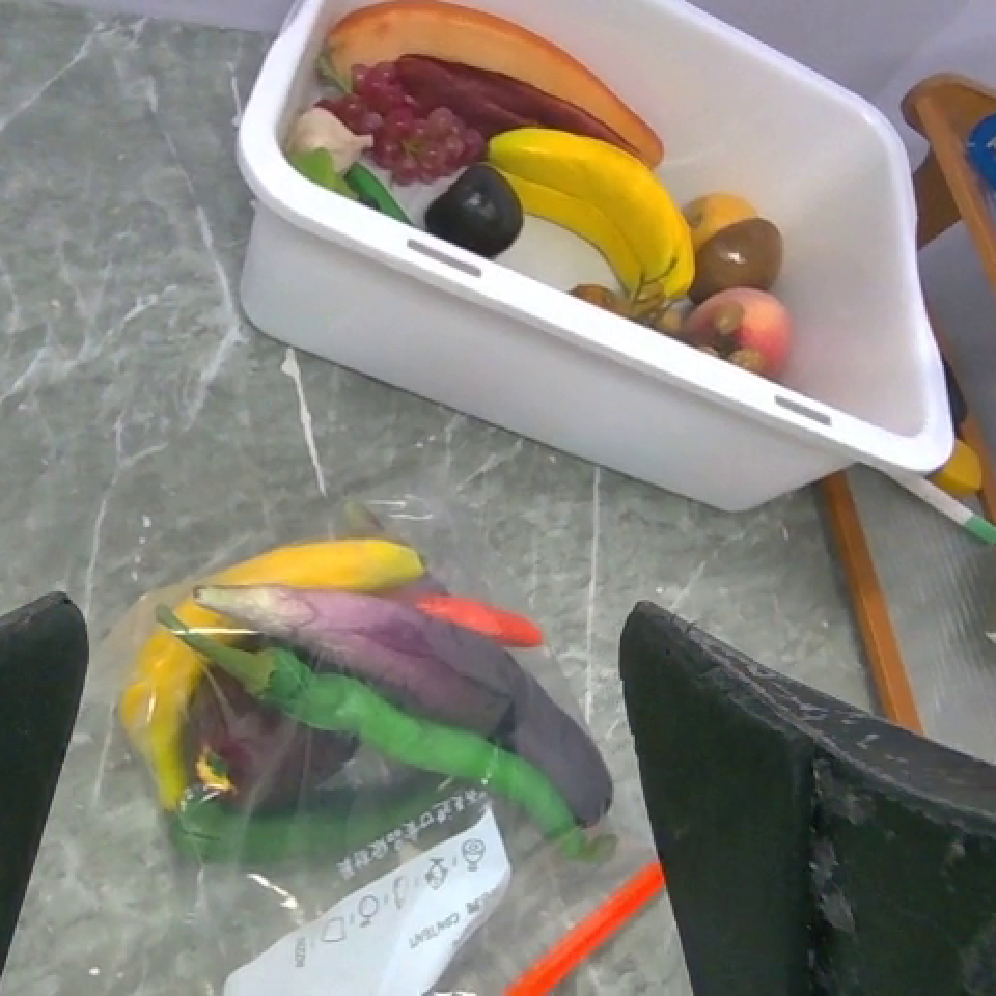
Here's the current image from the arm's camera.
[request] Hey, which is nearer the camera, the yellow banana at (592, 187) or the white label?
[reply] Going with the white label.
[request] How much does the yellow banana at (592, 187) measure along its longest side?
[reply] Estimated 0.162 m.
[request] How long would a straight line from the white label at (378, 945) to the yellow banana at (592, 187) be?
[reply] I'd say 0.502 m.
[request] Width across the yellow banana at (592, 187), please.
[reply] 0.065 m or so.
